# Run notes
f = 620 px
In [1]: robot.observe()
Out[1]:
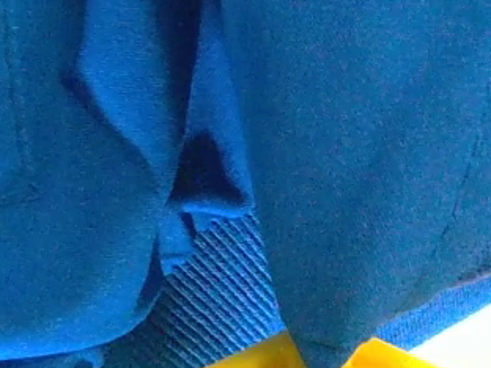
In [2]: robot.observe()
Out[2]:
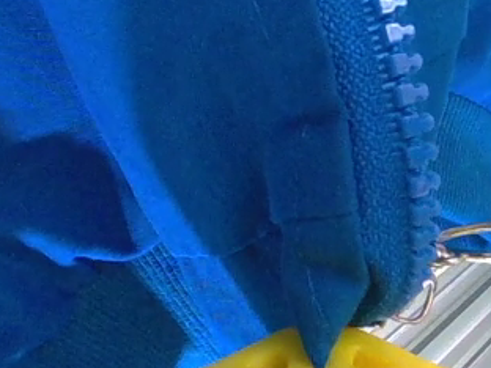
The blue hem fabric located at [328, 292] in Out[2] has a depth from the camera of 8.4 cm.
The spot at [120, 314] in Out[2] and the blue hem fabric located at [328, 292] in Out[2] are 6.0 cm apart.
